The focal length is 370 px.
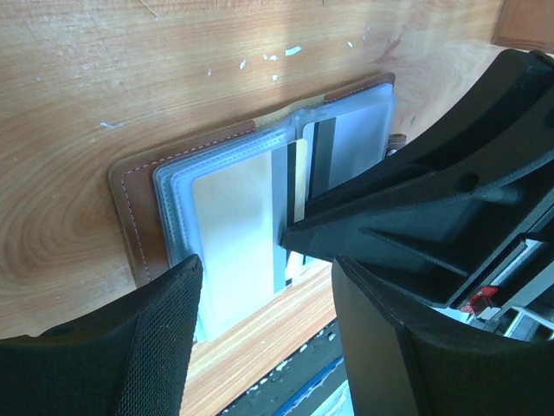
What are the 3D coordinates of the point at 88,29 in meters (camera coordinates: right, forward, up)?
(-0.050, 0.097, 0.047)

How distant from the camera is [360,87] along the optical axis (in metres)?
0.193

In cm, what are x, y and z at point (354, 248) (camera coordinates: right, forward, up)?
(3.6, 17.4, -1.9)

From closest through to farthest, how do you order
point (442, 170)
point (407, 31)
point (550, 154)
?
1. point (550, 154)
2. point (442, 170)
3. point (407, 31)

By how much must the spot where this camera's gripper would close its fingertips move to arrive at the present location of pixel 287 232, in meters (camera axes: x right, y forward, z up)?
(0.010, 0.024, 0.009)

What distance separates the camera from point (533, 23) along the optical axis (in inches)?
10.59

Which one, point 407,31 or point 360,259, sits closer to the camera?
point 360,259

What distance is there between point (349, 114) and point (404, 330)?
124 mm

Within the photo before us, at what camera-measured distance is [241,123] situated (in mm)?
149

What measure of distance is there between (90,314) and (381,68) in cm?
18.3

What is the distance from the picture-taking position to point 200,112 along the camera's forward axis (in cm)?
13.3

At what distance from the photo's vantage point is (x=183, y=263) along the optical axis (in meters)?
0.125

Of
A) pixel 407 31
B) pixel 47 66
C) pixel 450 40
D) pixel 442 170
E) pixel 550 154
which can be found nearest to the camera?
pixel 47 66

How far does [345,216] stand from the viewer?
0.535 ft

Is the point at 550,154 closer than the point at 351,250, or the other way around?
the point at 550,154

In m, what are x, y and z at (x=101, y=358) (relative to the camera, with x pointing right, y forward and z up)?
(-0.029, 0.060, -0.025)

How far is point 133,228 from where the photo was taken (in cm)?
13.3

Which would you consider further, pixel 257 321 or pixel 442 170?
pixel 257 321

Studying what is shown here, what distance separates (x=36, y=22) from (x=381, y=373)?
0.116m

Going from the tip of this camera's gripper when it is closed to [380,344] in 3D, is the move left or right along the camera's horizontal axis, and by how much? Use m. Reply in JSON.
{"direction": "right", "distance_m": 0.028}

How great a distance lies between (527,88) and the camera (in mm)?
144

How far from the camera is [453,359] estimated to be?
5.1cm

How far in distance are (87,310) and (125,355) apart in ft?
0.248

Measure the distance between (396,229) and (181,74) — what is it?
10.8cm

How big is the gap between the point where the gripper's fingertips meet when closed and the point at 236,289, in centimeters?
3.4

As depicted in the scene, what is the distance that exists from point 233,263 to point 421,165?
9.3 centimetres

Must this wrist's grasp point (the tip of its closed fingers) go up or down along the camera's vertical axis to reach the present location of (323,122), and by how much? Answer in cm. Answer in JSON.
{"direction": "up", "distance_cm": 5.8}
